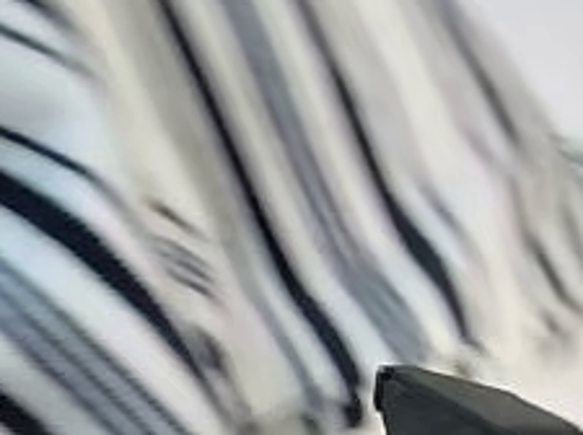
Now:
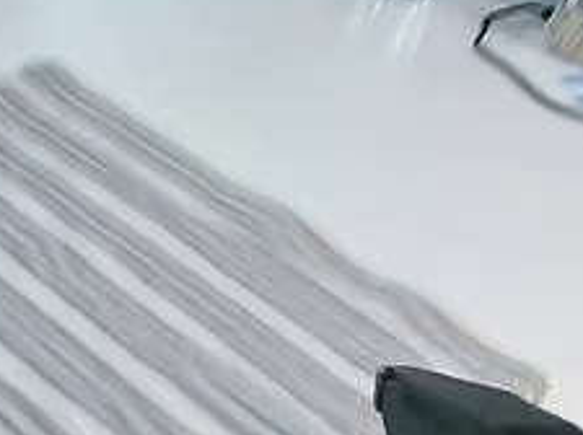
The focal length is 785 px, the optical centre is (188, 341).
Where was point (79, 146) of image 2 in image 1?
out of view
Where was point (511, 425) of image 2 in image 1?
on the gripper
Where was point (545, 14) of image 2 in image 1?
out of view
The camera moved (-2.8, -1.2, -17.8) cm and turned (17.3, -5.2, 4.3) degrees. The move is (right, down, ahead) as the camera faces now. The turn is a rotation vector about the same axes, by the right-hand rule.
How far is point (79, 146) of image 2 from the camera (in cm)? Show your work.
Match in image 1: out of view, so can't triangulate
Depth by eye ≈ 40.1 cm
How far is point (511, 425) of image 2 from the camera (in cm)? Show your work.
Match in image 1: it moves with the camera, so can't triangulate
Depth by eye ≈ 7.5 cm
